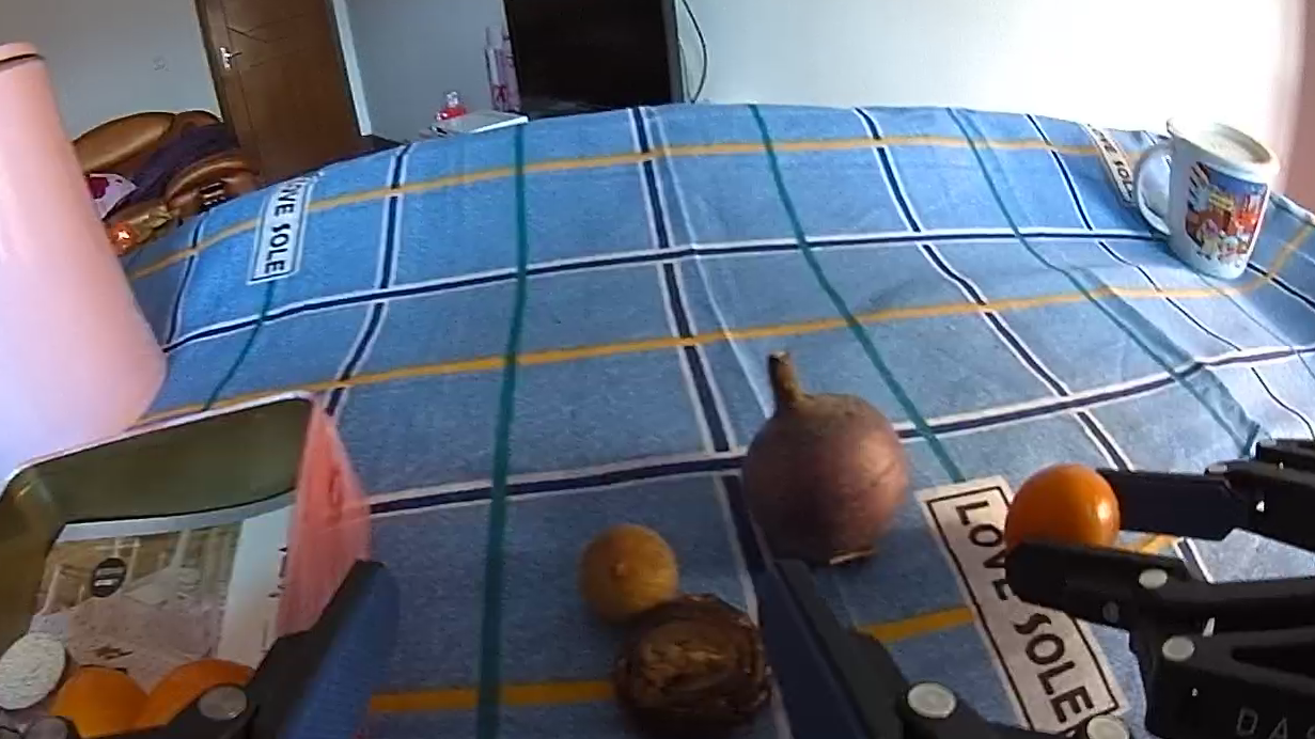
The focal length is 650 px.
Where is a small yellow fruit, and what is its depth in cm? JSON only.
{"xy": [627, 571], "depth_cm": 16.4}
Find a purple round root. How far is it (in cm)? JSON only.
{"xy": [825, 470], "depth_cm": 16.2}
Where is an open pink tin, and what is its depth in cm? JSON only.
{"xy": [168, 465], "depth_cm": 20.3}
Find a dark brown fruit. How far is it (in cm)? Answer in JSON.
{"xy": [691, 667], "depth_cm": 13.8}
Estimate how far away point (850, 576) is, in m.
0.175
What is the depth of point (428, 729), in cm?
15.2
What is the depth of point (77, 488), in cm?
20.4
